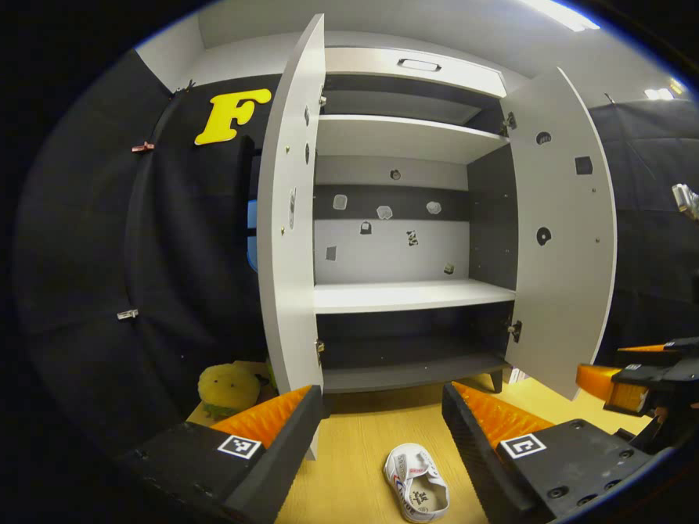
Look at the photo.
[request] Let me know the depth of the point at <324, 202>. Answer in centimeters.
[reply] I'd say 70.9 centimeters.
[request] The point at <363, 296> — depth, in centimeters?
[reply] That's 51.2 centimeters.
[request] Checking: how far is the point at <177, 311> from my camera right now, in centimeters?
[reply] It's 76.9 centimeters away.
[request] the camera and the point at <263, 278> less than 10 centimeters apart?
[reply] No
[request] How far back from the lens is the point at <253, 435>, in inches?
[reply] Somewhere near 3.3 inches.
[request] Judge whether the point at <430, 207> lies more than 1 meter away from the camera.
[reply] No
